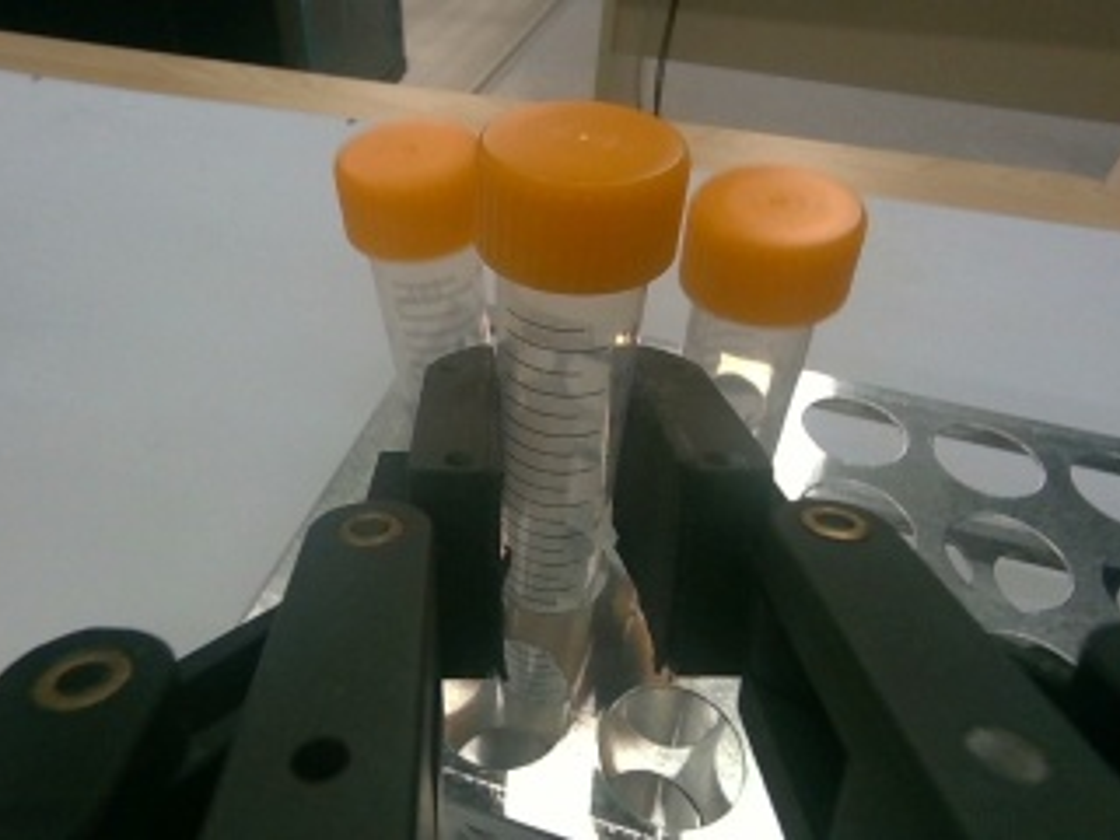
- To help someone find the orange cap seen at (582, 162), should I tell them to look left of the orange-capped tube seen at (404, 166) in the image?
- no
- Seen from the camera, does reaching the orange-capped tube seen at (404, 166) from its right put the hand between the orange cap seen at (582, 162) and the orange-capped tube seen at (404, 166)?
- yes
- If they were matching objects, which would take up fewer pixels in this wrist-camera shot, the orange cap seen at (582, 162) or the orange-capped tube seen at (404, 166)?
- the orange-capped tube
